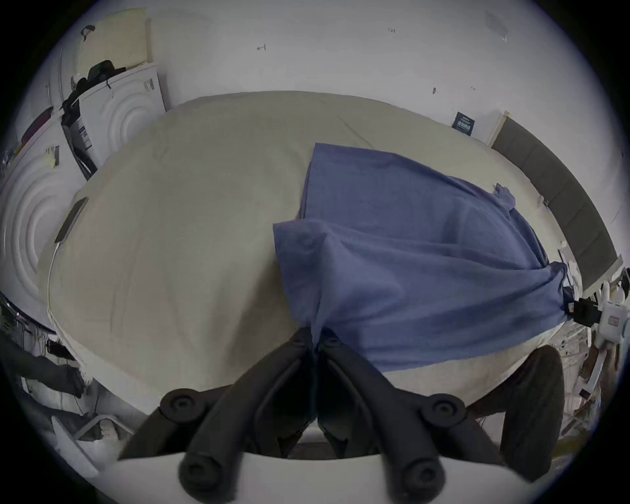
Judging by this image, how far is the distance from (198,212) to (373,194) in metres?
0.23

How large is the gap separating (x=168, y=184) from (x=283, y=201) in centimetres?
20.7

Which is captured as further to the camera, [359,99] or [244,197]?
[359,99]

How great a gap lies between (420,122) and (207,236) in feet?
2.98

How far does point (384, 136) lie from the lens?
382 millimetres

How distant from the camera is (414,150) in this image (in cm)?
36.3

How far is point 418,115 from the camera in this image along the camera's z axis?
764mm

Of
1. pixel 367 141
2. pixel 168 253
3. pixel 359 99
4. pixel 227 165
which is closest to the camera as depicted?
pixel 168 253

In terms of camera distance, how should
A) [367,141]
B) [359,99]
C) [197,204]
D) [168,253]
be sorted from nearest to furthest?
[168,253]
[197,204]
[367,141]
[359,99]

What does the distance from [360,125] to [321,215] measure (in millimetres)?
375

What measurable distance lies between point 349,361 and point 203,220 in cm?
21.2

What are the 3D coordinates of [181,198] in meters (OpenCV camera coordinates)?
(-0.189, -0.078, 0.213)

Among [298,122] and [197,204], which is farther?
[298,122]

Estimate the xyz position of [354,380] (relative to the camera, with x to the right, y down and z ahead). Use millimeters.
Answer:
(15, 51, 62)

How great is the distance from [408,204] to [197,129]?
20.99 inches

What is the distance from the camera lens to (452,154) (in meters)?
0.41

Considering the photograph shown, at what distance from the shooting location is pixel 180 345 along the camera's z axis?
5.02 inches

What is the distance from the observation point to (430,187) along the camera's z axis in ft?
0.85

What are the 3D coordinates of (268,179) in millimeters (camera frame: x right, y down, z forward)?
(-64, -101, 240)

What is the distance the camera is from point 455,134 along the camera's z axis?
678 mm

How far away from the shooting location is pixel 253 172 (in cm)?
24.9

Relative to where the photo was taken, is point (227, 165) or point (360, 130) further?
point (360, 130)

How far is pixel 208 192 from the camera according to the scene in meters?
0.22
